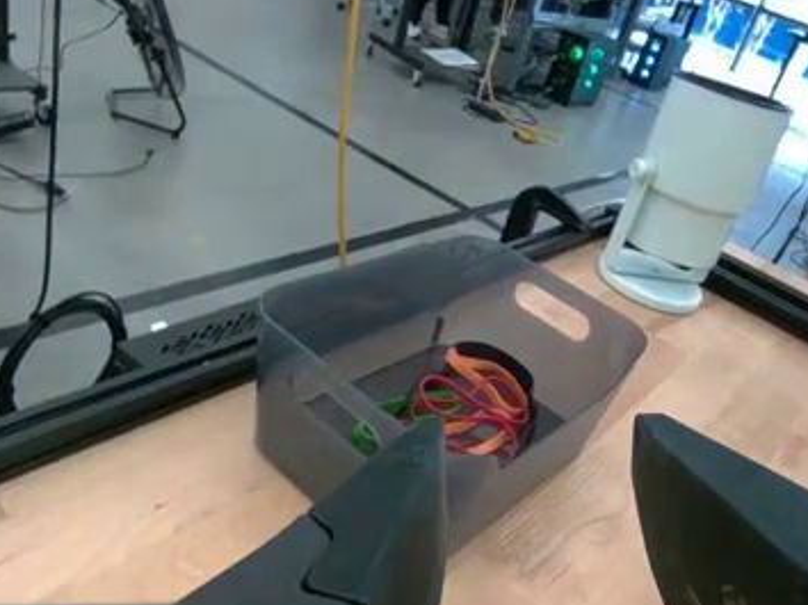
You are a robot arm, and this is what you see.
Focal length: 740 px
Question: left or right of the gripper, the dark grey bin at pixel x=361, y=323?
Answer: Left

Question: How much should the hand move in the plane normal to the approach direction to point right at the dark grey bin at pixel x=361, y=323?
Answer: Left: 2.8 in; down: 3.9 in

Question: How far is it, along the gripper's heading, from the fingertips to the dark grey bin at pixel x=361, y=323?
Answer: 11.9 in

